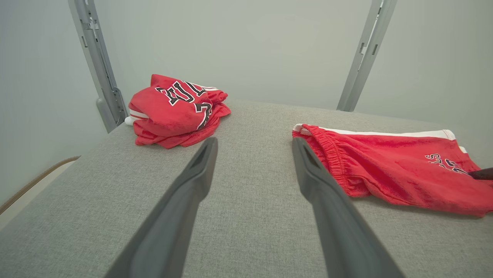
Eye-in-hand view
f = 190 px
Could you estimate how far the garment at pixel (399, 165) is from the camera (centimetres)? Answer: Looks like 24.0 cm.
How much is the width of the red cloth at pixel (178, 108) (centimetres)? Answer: That'd be about 15.6 cm.
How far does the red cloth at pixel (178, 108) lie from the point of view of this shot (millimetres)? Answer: 290 mm from the camera.
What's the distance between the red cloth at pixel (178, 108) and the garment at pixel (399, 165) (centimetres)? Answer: Somewhere around 31.8 cm.
